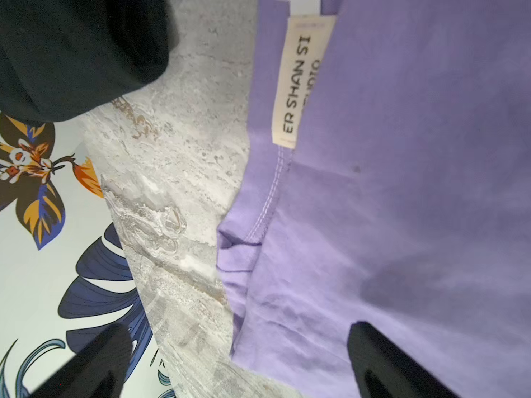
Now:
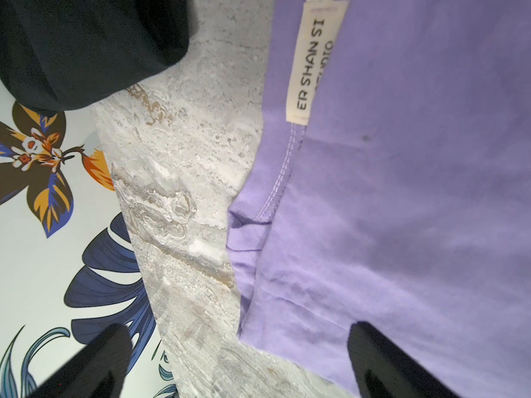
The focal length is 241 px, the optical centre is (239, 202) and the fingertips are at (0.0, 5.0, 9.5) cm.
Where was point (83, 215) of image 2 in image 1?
[75, 225]
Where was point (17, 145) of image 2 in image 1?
[4, 157]
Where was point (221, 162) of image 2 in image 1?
[209, 180]
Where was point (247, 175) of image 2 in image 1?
[235, 194]
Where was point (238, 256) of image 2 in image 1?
[228, 276]
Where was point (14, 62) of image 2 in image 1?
out of view
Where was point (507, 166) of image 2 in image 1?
[514, 205]
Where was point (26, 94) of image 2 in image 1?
[10, 105]
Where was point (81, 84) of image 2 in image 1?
[61, 99]
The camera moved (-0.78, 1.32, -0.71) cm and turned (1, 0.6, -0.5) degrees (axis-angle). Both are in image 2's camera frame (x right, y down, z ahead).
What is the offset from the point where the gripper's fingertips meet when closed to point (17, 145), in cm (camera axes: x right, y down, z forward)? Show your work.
Same point in image 1: (4, 157)
Lens distortion: small
With the camera's turn undone = (4, 157) rotated by (-1, -0.6, 0.5) degrees = (0, 159)
Shift in x = 0 − 17 = -17 px
Pixels from centre = 0 − 239 = -239 px
Depth = (focal length × move right − pixels from centre × move ahead) ÷ shift = (241 × (-0.78) − (-239) × (-0.71)) ÷ (-17) = (-187.98 − 169.69) ÷ (-17) = -357.67 ÷ (-17) = 21.0 cm
Right of the camera ≈ -19.4 cm
Down from the camera ≈ -4.6 cm
From the fingertips = (right, down, depth) − fingertips = (-19.4, -4.6, 21.0) − (0.0, 5.0, 9.5) = (-19.4, -9.6, 11.5) cm
Between the fingers? no
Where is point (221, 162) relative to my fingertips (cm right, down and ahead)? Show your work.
Same point in image 1: (209, 180)
Lens distortion: small
With the camera's turn undone = (209, 180) rotated by (-1, -0.6, 0.5) degrees = (207, 184)
Shift in y = 184 − 162 = 22 px
Pixels from centre = 184 − 202 = -18 px
Depth = (focal length × move down − pixels from centre × move ahead) ÷ shift = (241 × 1.32 − (-18) × (-0.71)) ÷ 22 = (318.12 − 12.78) ÷ 22 = 305.34 ÷ 22 = 13.9 cm
Right of the camera ≈ -1.1 cm
Down from the camera ≈ -2.1 cm
From the fingertips = (right, down, depth) − fingertips = (-1.1, -2.1, 13.9) − (0.0, 5.0, 9.5) = (-1.1, -7.1, 4.4) cm
Between the fingers? no
